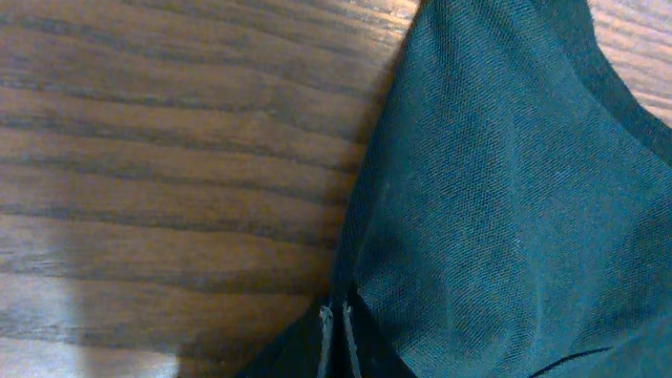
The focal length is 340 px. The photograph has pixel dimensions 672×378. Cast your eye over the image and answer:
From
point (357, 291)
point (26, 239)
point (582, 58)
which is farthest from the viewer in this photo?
point (582, 58)

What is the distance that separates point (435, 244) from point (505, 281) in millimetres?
31

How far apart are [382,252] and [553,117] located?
0.269 ft

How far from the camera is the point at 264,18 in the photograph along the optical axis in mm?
90

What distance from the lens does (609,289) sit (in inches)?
5.54

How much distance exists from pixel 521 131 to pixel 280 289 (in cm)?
9.7

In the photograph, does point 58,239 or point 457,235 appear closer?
point 58,239

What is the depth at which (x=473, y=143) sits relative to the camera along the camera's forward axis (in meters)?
0.111

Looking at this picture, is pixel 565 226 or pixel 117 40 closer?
pixel 117 40

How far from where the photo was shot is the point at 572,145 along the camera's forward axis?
12.8cm

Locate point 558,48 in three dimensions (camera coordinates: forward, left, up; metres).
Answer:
(0.122, -0.079, 0.051)

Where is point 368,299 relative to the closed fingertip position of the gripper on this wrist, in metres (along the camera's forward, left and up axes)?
(0.010, -0.010, 0.000)

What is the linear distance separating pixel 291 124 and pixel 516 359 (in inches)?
4.58

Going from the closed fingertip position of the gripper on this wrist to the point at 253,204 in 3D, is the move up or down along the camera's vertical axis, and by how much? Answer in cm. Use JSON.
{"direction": "up", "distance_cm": 3.0}

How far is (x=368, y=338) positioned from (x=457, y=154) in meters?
0.067

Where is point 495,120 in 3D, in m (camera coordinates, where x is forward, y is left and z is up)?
(0.113, -0.052, 0.023)

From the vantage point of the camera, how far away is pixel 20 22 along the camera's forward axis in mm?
74

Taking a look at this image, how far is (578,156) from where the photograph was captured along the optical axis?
129 mm

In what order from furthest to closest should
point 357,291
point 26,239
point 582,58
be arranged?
1. point 582,58
2. point 357,291
3. point 26,239

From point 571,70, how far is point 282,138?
0.110 m

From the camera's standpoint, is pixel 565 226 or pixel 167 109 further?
pixel 565 226

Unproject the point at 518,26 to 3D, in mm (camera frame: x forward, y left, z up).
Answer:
(114, -60, 55)

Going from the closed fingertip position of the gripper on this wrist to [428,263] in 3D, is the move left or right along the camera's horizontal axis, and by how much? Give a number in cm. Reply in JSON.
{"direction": "right", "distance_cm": 3.0}

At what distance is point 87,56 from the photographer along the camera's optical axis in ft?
0.256

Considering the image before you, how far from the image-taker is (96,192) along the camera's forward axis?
8.2 centimetres

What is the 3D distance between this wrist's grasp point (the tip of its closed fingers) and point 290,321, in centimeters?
1.6

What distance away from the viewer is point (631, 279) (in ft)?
0.468
